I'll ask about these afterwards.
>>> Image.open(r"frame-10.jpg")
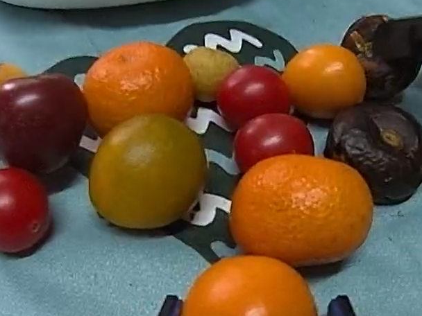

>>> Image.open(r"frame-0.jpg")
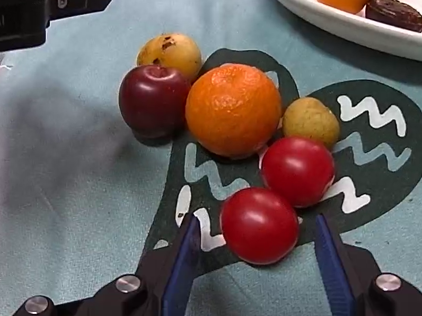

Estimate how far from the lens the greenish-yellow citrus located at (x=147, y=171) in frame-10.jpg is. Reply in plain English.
The picture puts the greenish-yellow citrus located at (x=147, y=171) in frame-10.jpg at a depth of 5 in.
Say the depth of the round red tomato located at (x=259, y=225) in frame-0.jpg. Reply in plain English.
Measured from the camera, the round red tomato located at (x=259, y=225) in frame-0.jpg is 5 in away.
